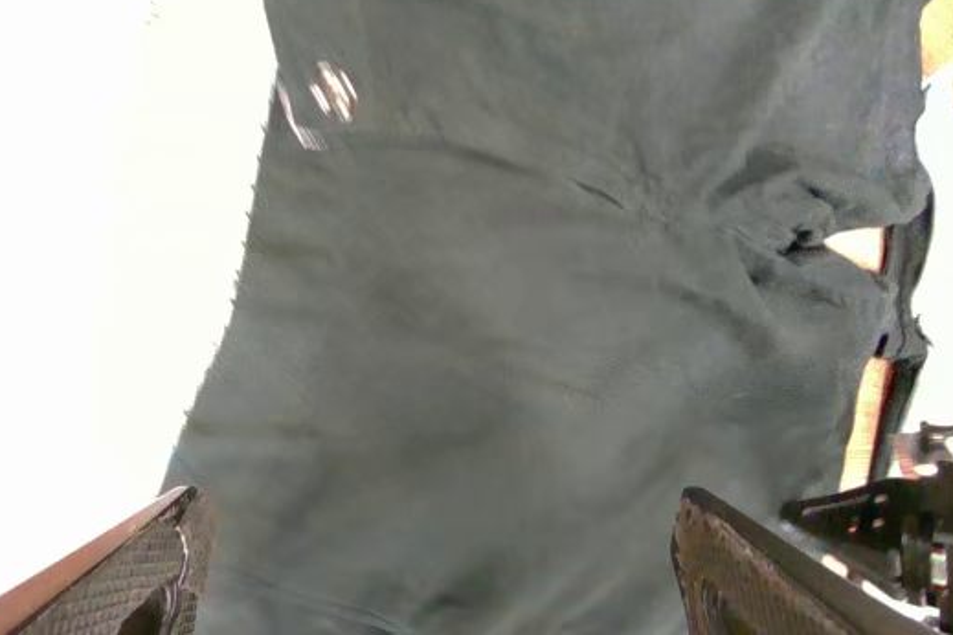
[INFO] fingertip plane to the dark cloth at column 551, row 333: 18.7 cm.
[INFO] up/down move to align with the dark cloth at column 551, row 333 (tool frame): 6.8 cm down.
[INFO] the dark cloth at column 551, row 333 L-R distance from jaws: 5.2 cm to the right.
